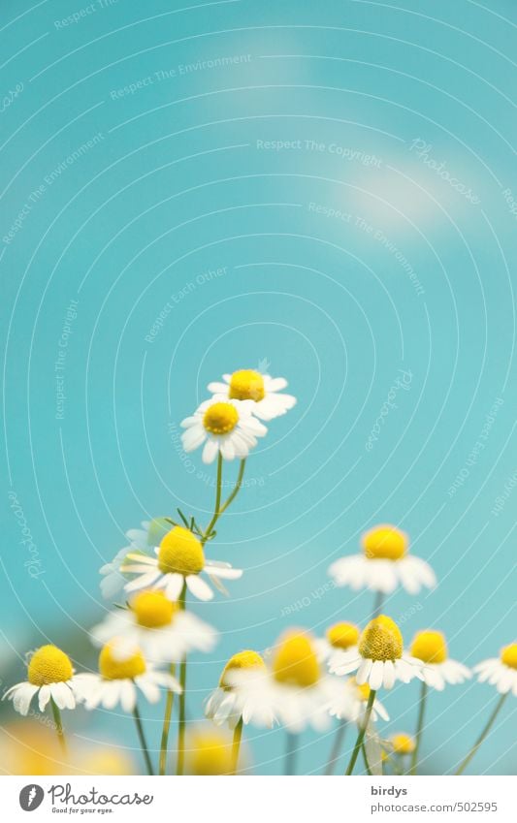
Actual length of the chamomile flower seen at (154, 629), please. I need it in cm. 2.1 cm
